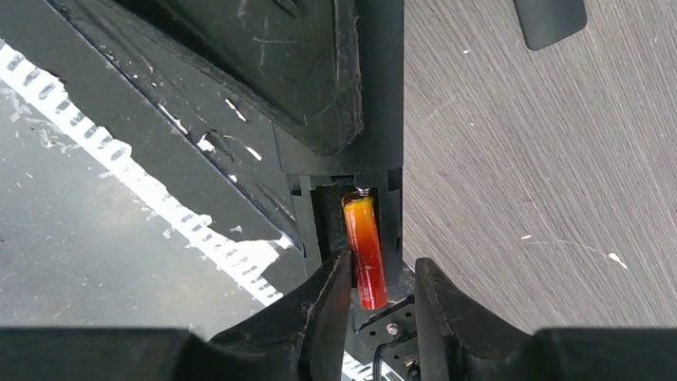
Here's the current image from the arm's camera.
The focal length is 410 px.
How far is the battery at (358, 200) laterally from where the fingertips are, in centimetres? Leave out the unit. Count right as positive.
-0.7

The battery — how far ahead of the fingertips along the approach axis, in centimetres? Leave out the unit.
0.8

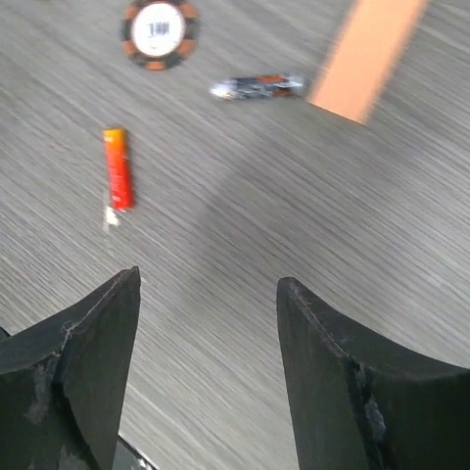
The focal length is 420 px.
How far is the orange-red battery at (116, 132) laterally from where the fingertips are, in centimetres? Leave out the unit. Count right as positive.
-4.9

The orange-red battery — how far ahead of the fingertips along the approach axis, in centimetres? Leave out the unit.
9.9

